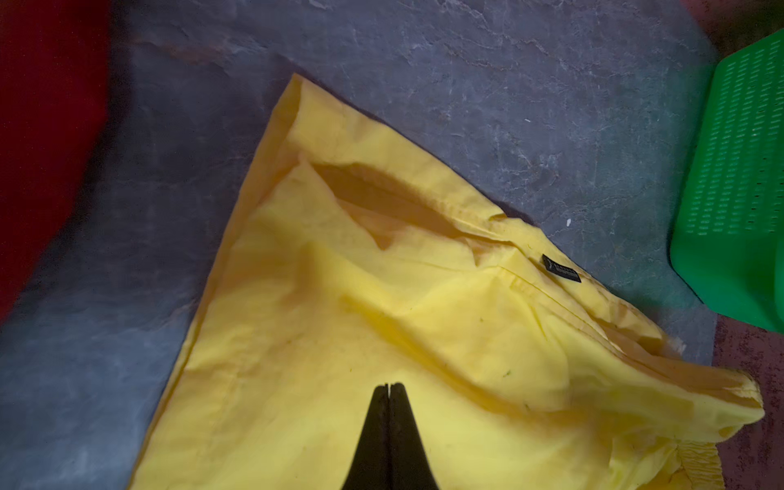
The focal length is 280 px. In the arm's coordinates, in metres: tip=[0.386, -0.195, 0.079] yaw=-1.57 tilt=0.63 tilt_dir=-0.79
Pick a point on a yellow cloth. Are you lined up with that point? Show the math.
Yellow cloth: pixel (428, 320)
Where the gripper would land if lowered vertically: (338, 345)
Offset right in the picture ≈ 0.060 m
Offset up in the picture ≈ 0.003 m
Picture right, in the arm's axes = (cos(yaw), sin(yaw)) = (cos(-1.57), sin(-1.57)) = (0.001, -1.000)
Picture up, in the arm's axes = (-sin(yaw), cos(yaw)) = (1.000, 0.001)
Move = offset right × picture right + offset up × picture up = 0.060 × (0.001, -1.000) + 0.003 × (1.000, 0.001) = (0.003, -0.060) m
New position = tip + move = (0.386, -0.195) + (0.003, -0.060) = (0.389, -0.255) m
Length of the move = √(0.003² + (-0.060)²) = 0.060 m
Lined up (within 0.02 m)? 0.060 ≥ 0.02, so no
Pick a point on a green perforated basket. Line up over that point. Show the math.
Green perforated basket: pixel (711, 232)
Where the gripper would land if lowered vertically: (338, 345)
Offset right in the picture ≈ 0.437 m
Offset up in the picture ≈ 0.054 m
Picture right, in the arm's axes = (cos(yaw), sin(yaw)) = (cos(-1.57), sin(-1.57)) = (0.001, -1.000)
Picture up, in the arm's axes = (-sin(yaw), cos(yaw)) = (1.000, 0.001)
Move = offset right × picture right + offset up × picture up = 0.437 × (0.001, -1.000) + 0.054 × (1.000, 0.001) = (0.054, -0.437) m
New position = tip + move = (0.386, -0.195) + (0.054, -0.437) = (0.440, -0.632) m
Length of the move = √(0.054² + (-0.437)²) = 0.440 m
Lined up to begin with (within 0.02 m)? 0.440 ≥ 0.02, so no
